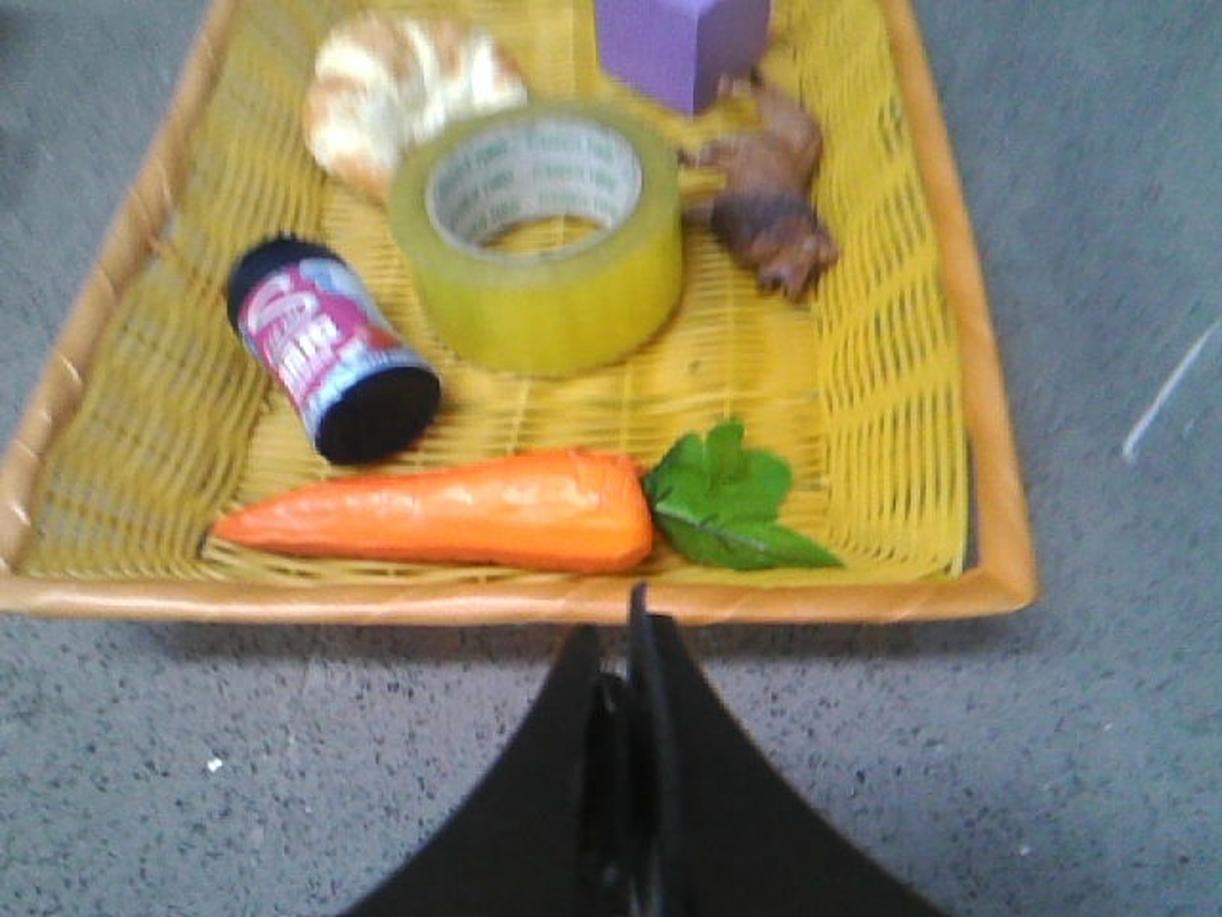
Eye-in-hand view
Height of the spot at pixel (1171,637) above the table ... 0.000 m
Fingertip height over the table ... 0.177 m
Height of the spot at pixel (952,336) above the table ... 0.061 m
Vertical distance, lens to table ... 0.291 m
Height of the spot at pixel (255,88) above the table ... 0.048 m
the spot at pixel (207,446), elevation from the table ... 0.024 m
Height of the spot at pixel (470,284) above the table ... 0.057 m
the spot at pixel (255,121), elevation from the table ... 0.043 m
